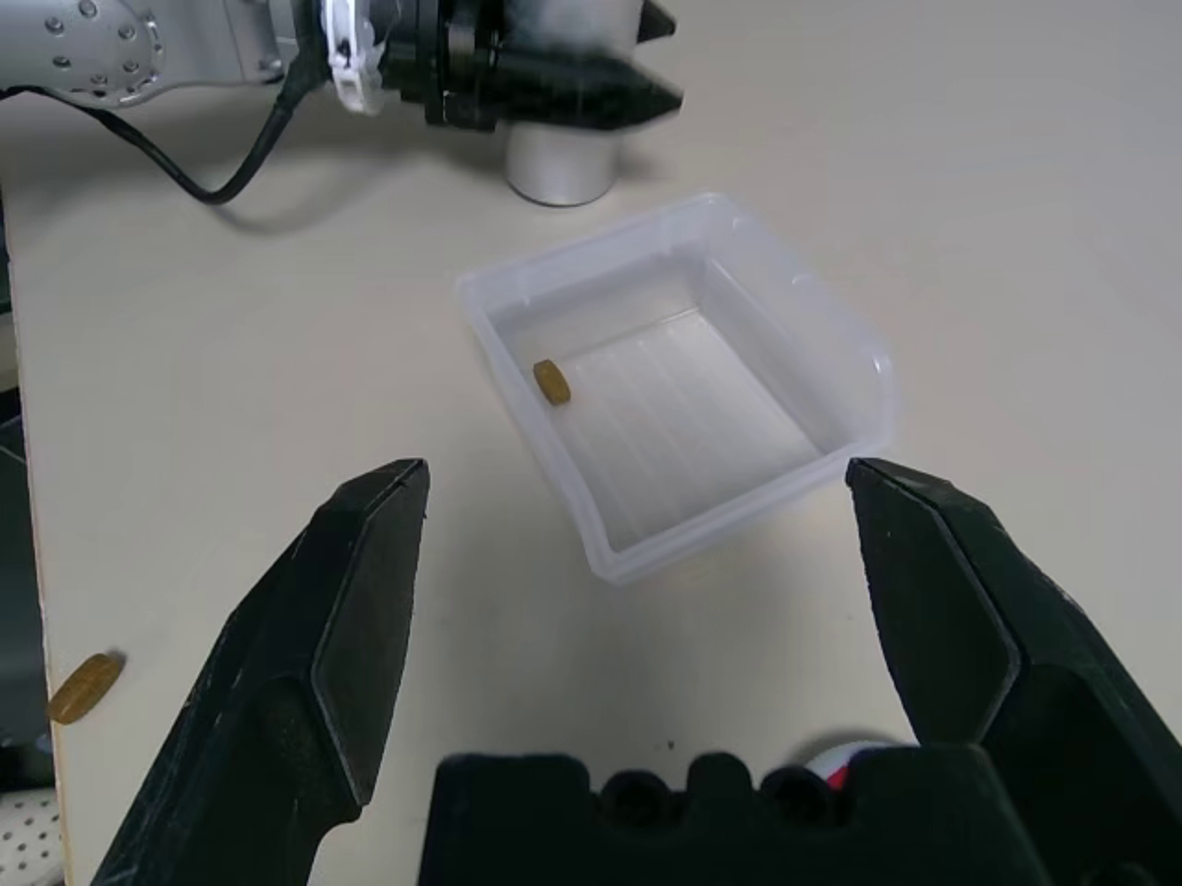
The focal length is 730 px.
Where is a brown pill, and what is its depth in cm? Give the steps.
Position in the image: (547, 377)
Endpoints: (542, 362), (562, 404)
Size in pixels = √((562 - 542)² + (404 - 362)²) = 47 px
Real size ≈ 1.6 cm
Distance from the camera = focal length · real size / size in pixels = 730 · 1.6 / 47 = 24.9 cm
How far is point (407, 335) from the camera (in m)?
0.278
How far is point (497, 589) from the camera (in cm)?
21.9
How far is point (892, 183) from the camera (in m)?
0.328
